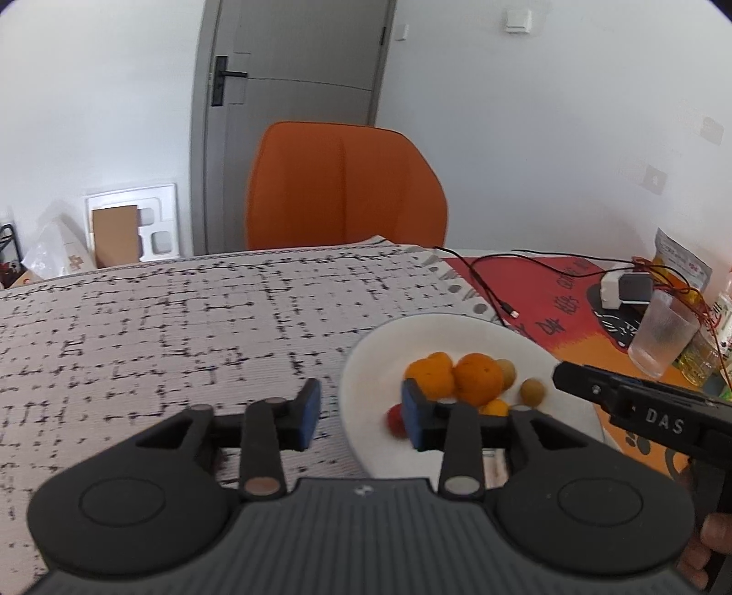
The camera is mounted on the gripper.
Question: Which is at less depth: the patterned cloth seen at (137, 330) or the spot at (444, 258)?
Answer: The patterned cloth seen at (137, 330)

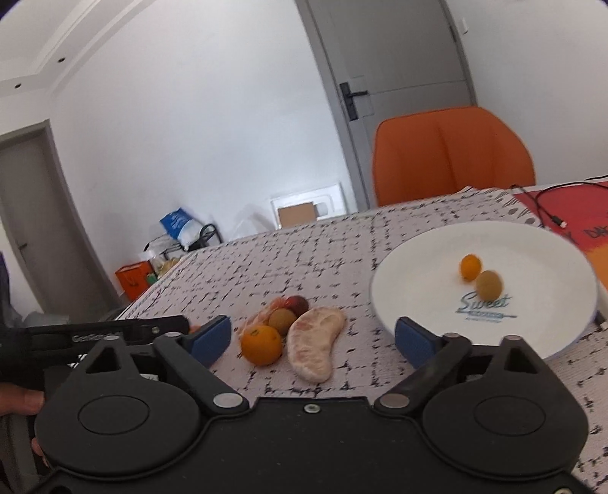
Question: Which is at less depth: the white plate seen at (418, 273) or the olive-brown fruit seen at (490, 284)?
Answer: The olive-brown fruit

